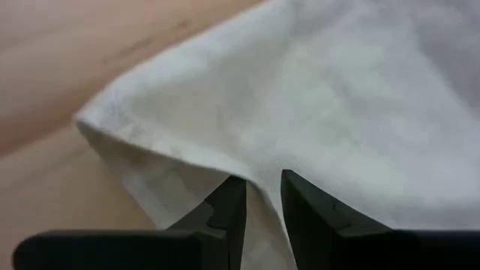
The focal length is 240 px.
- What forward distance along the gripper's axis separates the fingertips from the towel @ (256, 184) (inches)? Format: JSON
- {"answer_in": 1.3}
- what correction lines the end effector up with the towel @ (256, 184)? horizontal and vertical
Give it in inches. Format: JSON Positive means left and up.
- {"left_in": 0.1, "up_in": -0.9}
